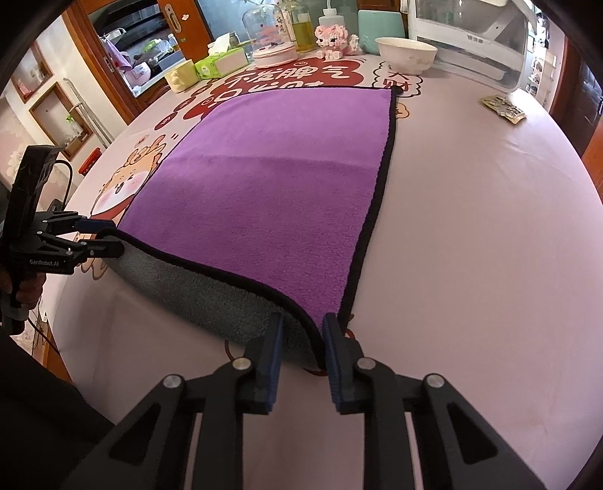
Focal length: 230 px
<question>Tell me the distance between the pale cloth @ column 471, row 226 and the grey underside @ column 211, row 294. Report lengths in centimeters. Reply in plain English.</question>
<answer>Straight-line distance, the pale cloth @ column 471, row 226 to the grey underside @ column 211, row 294: 20.3 cm.</answer>
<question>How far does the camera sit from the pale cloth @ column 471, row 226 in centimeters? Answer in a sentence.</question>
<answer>The distance between the camera and the pale cloth @ column 471, row 226 comes out to 14.5 cm.</answer>
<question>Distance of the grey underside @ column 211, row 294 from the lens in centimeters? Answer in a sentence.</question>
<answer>From where the picture was taken, the grey underside @ column 211, row 294 is about 15.0 cm away.</answer>
